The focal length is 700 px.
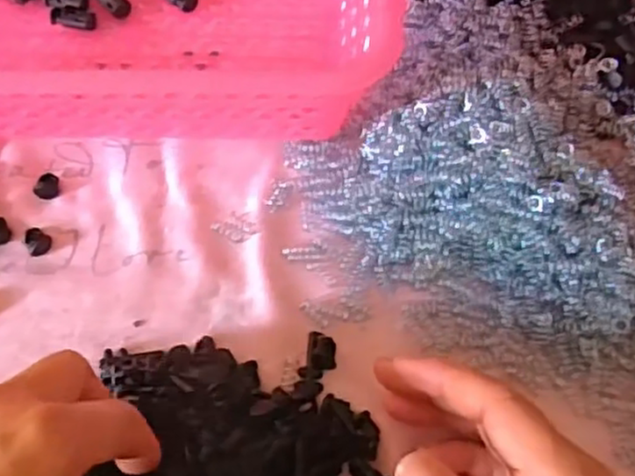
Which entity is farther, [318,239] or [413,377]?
[318,239]

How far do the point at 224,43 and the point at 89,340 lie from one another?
195 millimetres

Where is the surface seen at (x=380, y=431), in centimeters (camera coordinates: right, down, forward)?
(2.8, 8.5, 31.7)

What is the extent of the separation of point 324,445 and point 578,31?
0.284 meters

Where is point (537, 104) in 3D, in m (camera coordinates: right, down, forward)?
(0.113, -0.069, 0.361)

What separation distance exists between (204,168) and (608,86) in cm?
22.9

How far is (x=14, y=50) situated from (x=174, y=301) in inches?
7.77

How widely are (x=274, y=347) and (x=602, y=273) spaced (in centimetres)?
15.7

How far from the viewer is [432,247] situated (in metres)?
0.345

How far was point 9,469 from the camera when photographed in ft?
0.690

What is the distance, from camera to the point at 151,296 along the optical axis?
0.346 meters

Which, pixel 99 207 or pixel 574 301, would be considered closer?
pixel 574 301

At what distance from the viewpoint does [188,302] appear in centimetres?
34.4

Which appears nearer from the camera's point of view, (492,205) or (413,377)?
(413,377)

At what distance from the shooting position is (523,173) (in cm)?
34.3

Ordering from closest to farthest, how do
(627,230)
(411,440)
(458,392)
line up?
(458,392) → (411,440) → (627,230)

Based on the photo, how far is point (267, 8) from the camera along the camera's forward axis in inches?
17.15

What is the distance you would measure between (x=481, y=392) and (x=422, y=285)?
0.089 m

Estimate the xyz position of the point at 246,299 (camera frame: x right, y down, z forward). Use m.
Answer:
(-0.035, 0.030, 0.344)

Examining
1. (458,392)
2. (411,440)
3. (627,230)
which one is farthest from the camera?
(627,230)

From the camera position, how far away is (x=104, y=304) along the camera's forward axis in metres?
0.344

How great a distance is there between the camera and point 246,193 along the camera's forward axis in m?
0.370

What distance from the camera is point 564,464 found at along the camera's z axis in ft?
0.800
